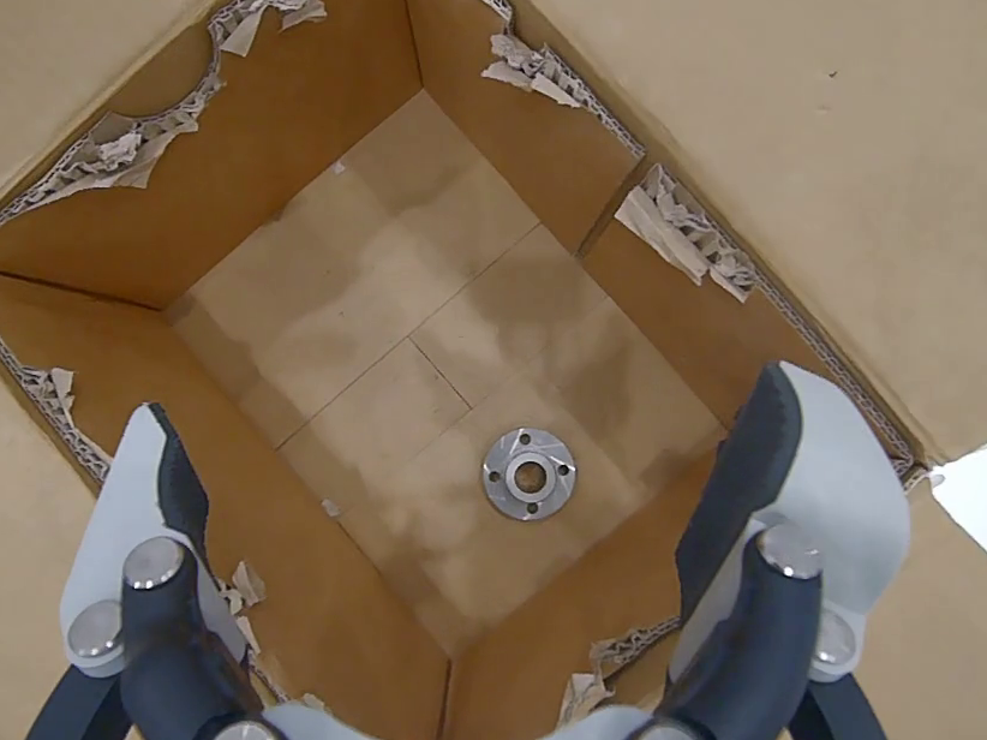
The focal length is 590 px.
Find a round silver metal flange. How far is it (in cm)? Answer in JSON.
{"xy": [526, 471], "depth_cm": 35.9}
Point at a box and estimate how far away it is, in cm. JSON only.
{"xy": [670, 75], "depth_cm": 20.0}
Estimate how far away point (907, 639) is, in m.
0.19
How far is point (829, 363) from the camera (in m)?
0.20
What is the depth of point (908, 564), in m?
0.20
